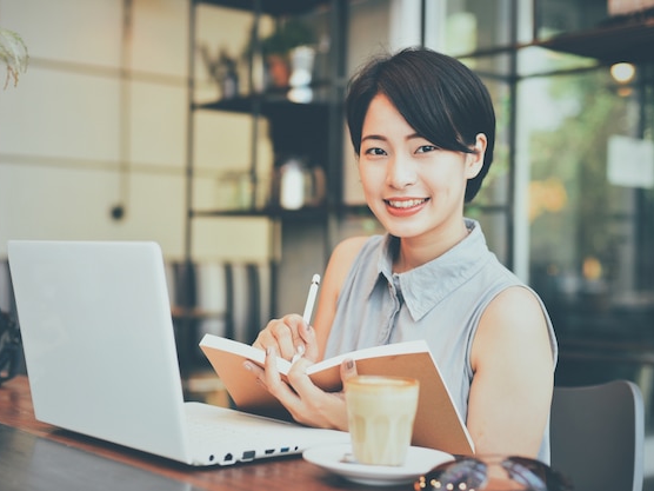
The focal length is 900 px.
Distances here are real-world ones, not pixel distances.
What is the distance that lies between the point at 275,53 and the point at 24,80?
147cm

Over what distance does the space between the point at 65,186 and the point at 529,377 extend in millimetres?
4179

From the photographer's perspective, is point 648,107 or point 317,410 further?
point 648,107

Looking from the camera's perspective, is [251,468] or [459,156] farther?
[459,156]

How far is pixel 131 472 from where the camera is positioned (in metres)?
1.06

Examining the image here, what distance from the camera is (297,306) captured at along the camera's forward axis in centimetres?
463

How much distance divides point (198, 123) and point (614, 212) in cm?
281

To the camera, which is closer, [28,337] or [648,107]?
[28,337]

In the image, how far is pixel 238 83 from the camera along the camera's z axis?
16.0 ft

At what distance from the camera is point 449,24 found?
429 cm

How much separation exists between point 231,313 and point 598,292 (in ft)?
8.28

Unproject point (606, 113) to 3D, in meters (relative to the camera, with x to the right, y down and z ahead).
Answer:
(1.87, -0.88, 5.99)

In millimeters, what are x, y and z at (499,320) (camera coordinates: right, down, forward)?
(261, 114, 1360)

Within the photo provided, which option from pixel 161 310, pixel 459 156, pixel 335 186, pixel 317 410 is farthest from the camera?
pixel 335 186

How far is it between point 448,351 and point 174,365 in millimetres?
545

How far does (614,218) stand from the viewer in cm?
601

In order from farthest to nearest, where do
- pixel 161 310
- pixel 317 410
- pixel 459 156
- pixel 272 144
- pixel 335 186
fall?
pixel 272 144, pixel 335 186, pixel 459 156, pixel 317 410, pixel 161 310

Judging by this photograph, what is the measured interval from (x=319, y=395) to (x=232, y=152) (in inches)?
175

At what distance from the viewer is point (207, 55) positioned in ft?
16.6

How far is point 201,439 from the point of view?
1.17 metres

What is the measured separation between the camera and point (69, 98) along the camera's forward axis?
506 centimetres

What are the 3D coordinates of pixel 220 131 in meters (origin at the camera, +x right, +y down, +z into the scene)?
(-0.66, -0.70, 5.53)

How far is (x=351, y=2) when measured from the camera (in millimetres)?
4417
